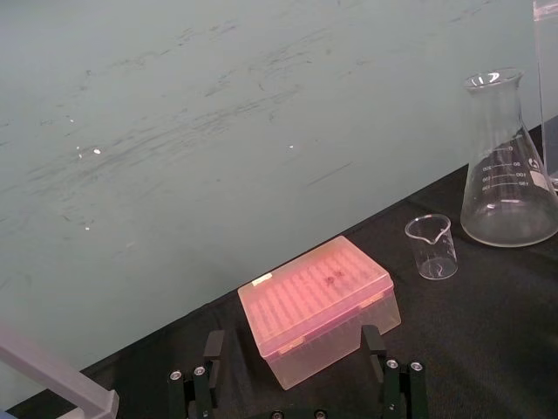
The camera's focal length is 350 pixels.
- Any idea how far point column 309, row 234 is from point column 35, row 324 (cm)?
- 51.6 cm
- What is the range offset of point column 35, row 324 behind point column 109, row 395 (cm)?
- 25.9 cm
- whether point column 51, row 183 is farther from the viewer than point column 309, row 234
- no
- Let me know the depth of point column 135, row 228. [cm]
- 59.4 cm
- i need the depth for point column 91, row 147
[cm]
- 53.8 cm
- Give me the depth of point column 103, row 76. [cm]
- 51.7 cm
